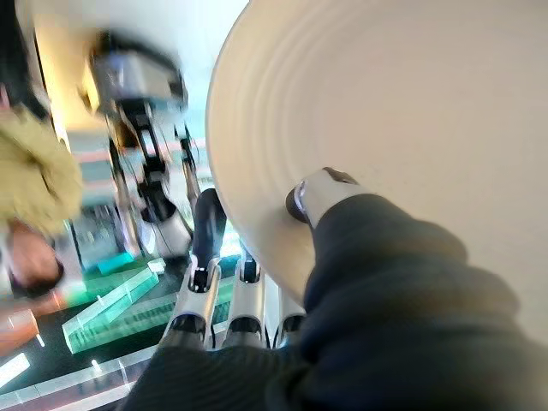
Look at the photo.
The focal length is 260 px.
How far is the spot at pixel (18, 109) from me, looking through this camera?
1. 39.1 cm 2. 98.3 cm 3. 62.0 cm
2
